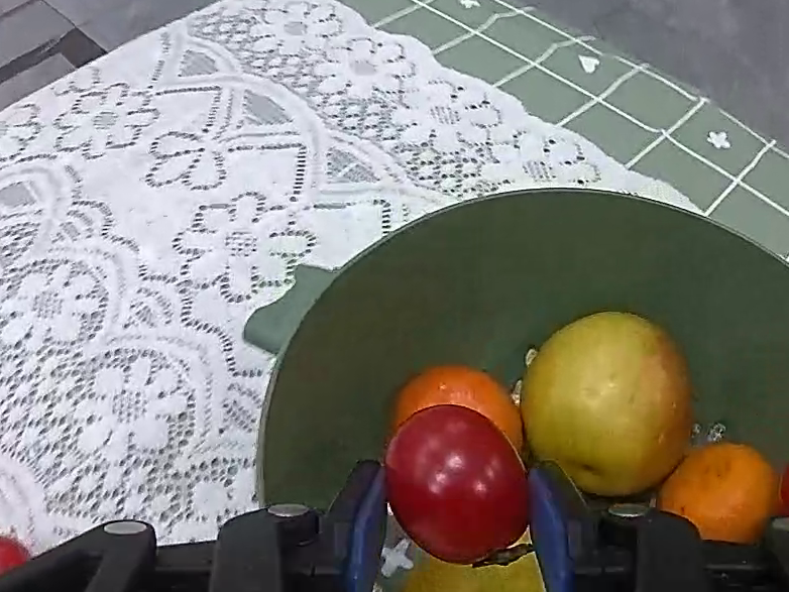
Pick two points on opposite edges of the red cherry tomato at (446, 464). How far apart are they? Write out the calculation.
Real size ≈ 3.4 cm
Opposite edges: (422, 409), (487, 554)
Apparent size = sqrt((487 - 422)^2 + (554 - 409)^2) = 159 px
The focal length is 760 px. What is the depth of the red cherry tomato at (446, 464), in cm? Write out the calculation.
Depth = focal length * real size / apparent size = 760 * 3.4 / 159 = 16.3 cm
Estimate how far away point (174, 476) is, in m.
0.267
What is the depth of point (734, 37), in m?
1.319
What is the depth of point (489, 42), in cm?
46.9
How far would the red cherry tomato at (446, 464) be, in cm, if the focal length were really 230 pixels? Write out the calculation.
Depth = focal length * real size / apparent size = 230 * 3.4 / 159 = 4.9 cm
